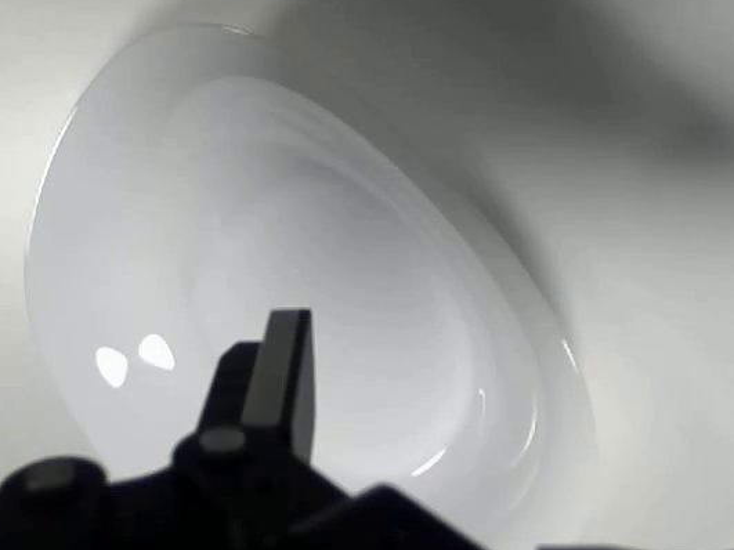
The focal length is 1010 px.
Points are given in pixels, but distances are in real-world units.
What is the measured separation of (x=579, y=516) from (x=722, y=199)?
11.6cm

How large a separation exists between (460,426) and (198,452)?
0.22 m

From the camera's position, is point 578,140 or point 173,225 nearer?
point 578,140

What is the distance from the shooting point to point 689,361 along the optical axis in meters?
0.27

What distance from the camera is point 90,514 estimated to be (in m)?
0.10

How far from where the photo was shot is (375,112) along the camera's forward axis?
29.6cm

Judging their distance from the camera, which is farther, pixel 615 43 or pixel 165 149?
pixel 165 149

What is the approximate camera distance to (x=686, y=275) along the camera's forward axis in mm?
264

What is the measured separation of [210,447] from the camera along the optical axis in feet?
0.37

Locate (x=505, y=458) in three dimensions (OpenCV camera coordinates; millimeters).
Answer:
(44, 58, 319)

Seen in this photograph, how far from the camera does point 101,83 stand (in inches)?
13.58

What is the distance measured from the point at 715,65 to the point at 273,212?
152 mm

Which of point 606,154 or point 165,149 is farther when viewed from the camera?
point 165,149

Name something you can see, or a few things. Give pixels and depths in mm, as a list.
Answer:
- plate (329, 221): 322 mm

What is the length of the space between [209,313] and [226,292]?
0.01 m

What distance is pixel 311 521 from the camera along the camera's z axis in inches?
3.81

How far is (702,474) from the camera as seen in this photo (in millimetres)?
285

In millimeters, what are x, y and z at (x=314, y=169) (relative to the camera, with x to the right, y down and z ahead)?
(-16, -33, 315)
